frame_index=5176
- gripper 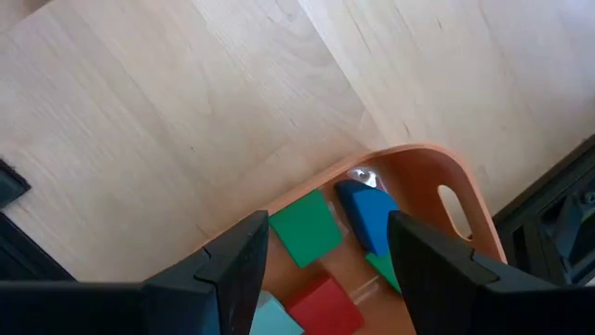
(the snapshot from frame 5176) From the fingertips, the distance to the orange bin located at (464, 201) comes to 74 mm.
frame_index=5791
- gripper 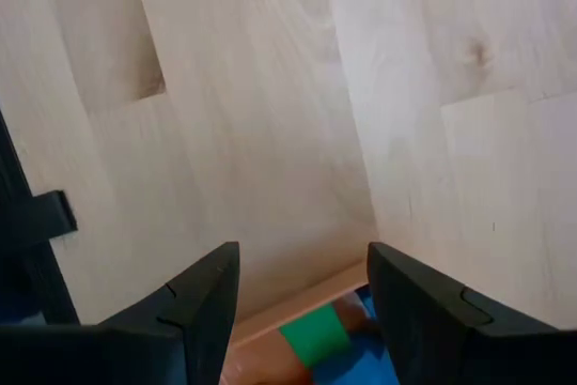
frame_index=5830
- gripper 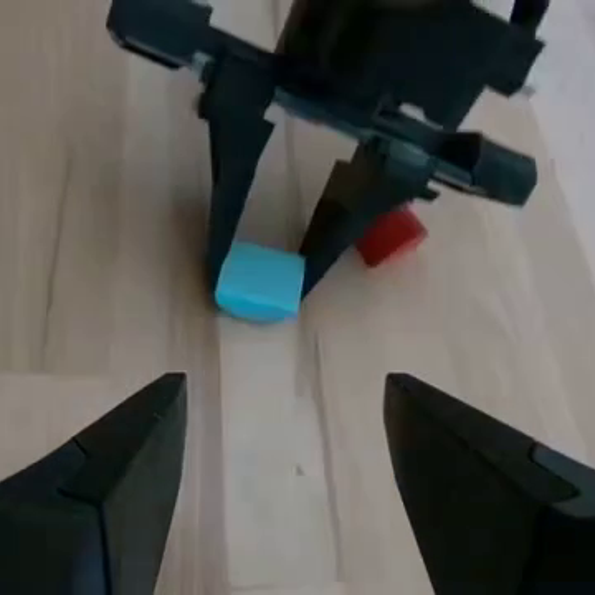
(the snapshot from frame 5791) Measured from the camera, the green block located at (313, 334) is 182 mm away.
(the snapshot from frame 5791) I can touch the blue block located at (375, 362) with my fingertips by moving 42 mm to the right, 82 mm down and 35 mm forward.
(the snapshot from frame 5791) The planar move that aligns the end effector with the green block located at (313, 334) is 12 mm to the right and 77 mm down.
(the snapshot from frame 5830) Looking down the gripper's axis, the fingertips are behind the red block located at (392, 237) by 167 mm.
